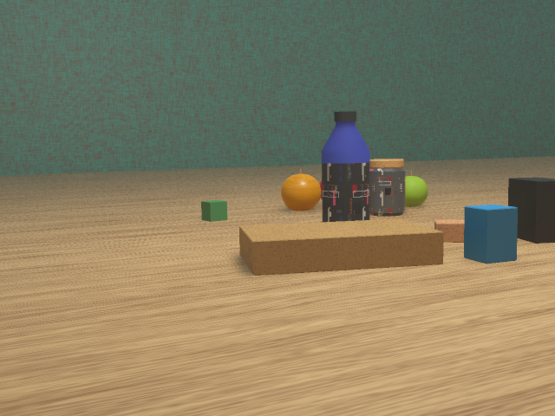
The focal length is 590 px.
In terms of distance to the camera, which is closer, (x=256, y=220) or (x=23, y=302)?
(x=23, y=302)

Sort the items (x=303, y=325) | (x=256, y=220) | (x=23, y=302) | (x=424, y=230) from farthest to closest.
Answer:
(x=256, y=220)
(x=424, y=230)
(x=23, y=302)
(x=303, y=325)

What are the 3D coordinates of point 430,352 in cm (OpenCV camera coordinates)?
(9.3, 8.7, 35.6)

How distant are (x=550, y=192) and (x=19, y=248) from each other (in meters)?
0.671

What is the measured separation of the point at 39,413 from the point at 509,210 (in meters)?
0.491

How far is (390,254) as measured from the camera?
0.599 metres

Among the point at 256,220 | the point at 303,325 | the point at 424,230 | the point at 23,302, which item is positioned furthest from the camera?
the point at 256,220

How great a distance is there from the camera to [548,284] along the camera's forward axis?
1.691ft

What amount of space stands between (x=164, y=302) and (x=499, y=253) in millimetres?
349

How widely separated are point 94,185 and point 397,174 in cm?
134.8

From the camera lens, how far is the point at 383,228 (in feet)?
2.100

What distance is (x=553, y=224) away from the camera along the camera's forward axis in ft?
2.369

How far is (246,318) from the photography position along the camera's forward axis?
0.435m

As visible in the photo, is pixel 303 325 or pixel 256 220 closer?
pixel 303 325

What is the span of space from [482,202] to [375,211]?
0.326 m

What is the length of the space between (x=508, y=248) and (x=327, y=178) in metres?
0.260

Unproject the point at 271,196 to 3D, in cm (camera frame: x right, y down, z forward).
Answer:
(-1.4, -2.9, 147.0)

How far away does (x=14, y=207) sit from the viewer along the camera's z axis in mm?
1314

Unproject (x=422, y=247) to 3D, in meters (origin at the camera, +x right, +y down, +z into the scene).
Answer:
(0.149, 0.040, 0.605)

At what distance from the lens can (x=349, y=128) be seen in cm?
78.5

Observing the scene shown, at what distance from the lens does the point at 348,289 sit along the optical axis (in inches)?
20.33

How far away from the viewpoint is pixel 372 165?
3.360ft

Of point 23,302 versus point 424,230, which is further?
point 424,230
